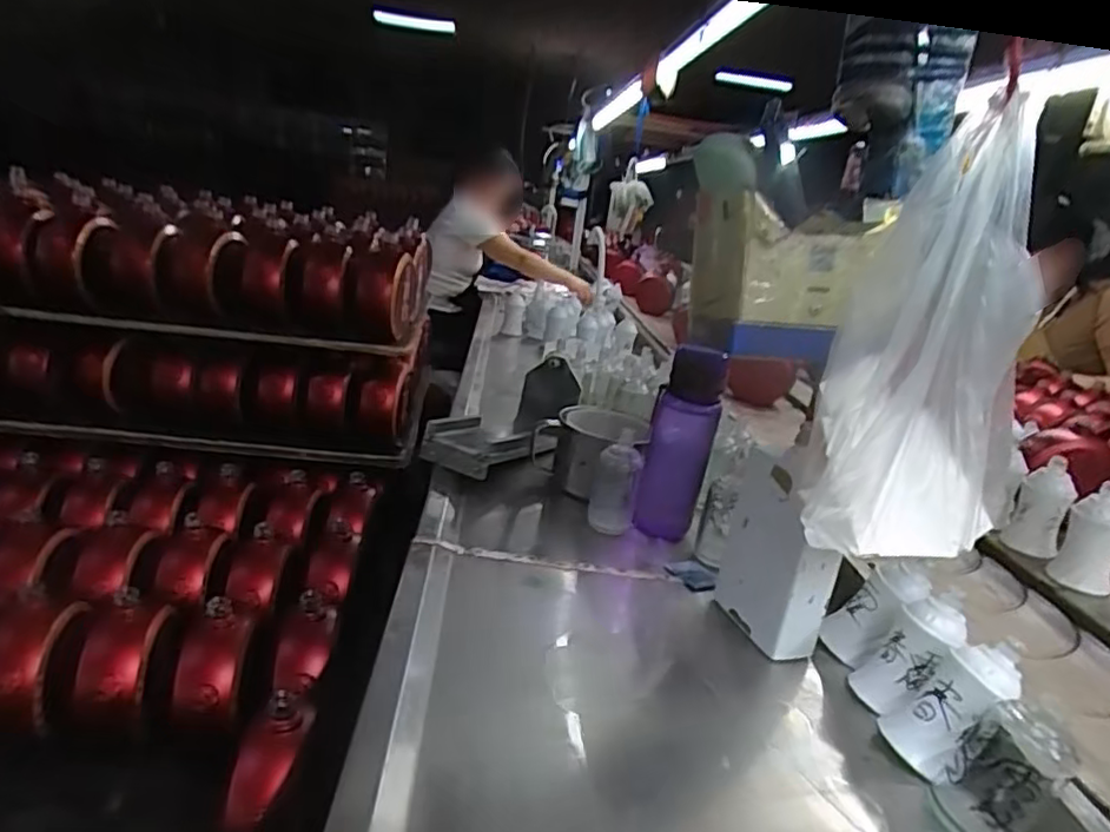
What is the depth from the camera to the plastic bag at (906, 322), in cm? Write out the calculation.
Edges: (999, 92), (903, 556)
Physical size across the line of sight: about 33.5 cm
Size in pixels = sqrt((999 - 903)^2 + (556 - 92)^2) = 474 px
Focal length: about 700 px
Distance from the camera = focal length * physical size / size in pixels = 700 * 33.5 / 474 = 49.5 cm
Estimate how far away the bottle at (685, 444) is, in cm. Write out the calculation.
Edges: (705, 347), (652, 537)
Physical size across the line of sight: about 23.5 cm
Size in pixels = sqrt((705 - 652)^2 + (537 - 347)^2) = 197 px
Distance from the camera = focal length * physical size / size in pixels = 700 * 23.5 / 197 = 83.5 cm
